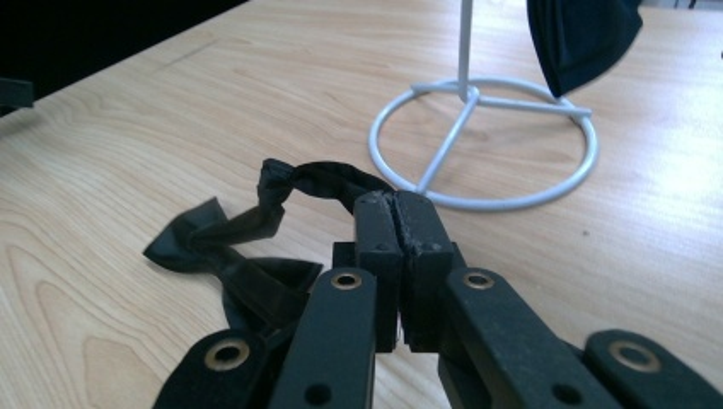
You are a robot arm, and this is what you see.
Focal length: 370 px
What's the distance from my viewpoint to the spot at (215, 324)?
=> approx. 0.167 m
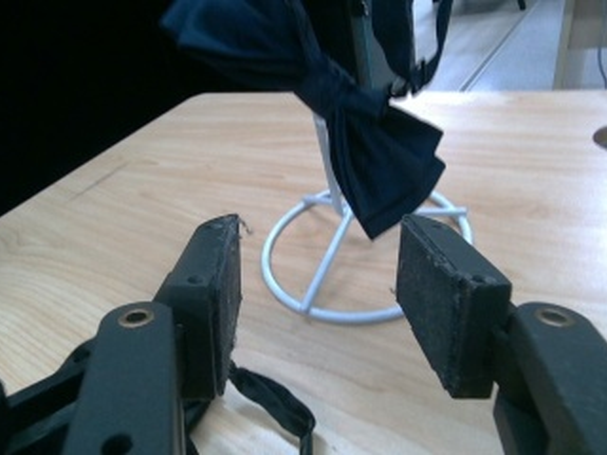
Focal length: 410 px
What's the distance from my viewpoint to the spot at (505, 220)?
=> approx. 0.266 m
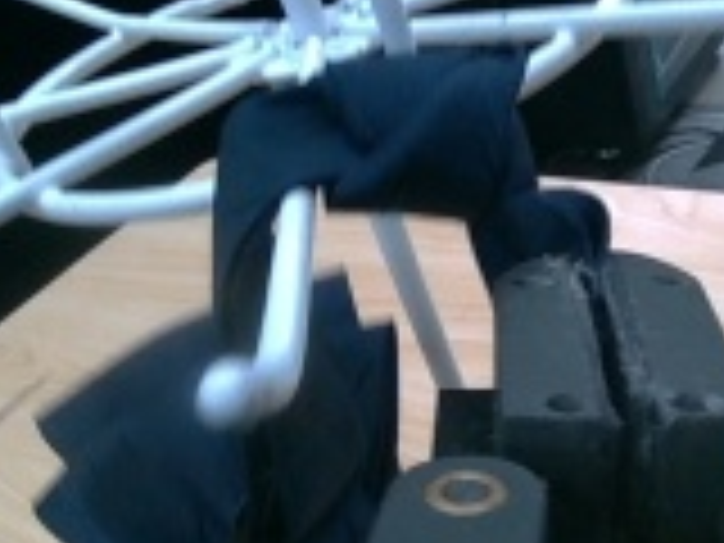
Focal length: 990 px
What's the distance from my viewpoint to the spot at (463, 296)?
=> approx. 0.435 m
